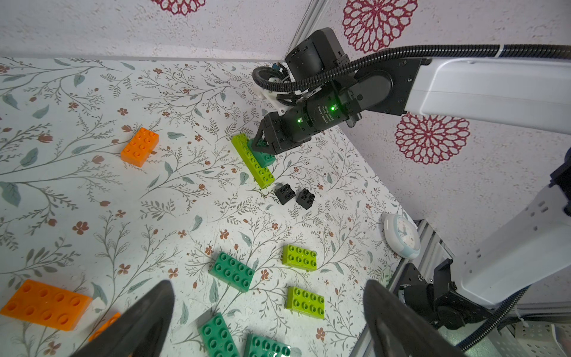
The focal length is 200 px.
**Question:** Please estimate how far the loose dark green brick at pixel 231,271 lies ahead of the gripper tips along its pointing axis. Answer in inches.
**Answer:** Around 5.9 inches.

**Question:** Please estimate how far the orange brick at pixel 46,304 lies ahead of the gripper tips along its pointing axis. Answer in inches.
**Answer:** Around 2.8 inches.

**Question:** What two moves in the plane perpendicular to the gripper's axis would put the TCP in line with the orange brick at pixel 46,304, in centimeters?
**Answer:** 24.3 centimeters left; 12.5 centimeters down.

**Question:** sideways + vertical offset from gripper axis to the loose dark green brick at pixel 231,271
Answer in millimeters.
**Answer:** 62 millimeters left; 172 millimeters down.

